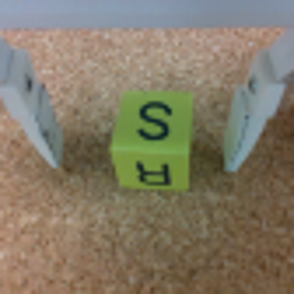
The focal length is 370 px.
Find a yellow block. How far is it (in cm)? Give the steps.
Location: (155, 141)
Endpoints: (152, 92), (152, 187)
Apparent size = 187 - 92 = 95 px
True size ~ 4.4 cm
Distance = focal length * true size / apparent size = 370 * 4.4 / 95 = 17.1 cm
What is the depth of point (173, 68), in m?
0.23
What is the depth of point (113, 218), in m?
0.17
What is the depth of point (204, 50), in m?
0.23
